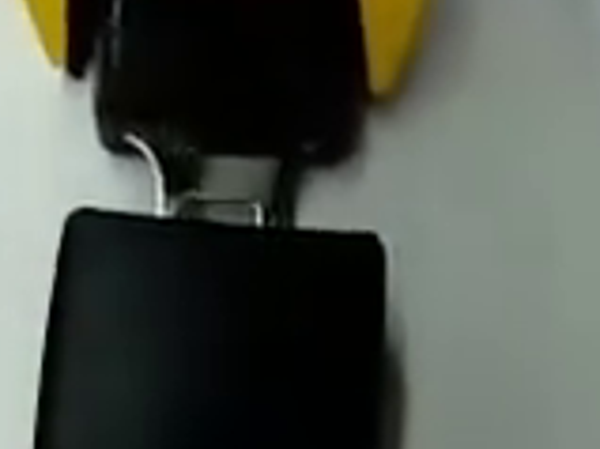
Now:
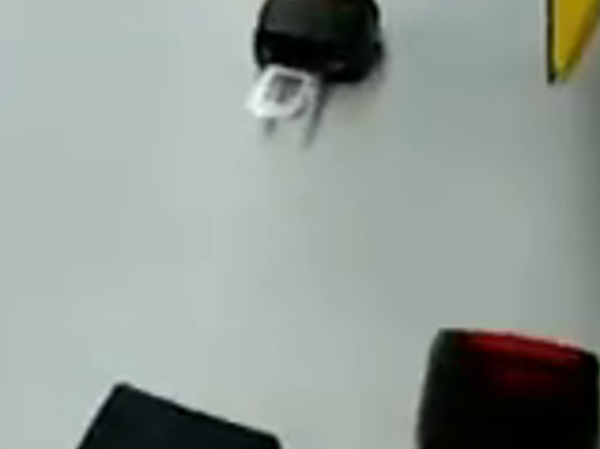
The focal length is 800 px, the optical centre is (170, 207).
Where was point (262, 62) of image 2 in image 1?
out of view
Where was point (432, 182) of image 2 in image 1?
out of view
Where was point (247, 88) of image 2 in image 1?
out of view
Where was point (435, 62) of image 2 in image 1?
out of view
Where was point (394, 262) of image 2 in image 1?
out of view
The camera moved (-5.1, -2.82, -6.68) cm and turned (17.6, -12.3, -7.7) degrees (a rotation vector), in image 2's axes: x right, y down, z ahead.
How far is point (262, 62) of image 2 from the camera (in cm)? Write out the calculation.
Match in image 1: out of view, so can't triangulate
Estimated depth: about 33.9 cm
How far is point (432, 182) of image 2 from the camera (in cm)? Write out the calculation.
Match in image 1: out of view, so can't triangulate
Estimated depth: about 28.9 cm
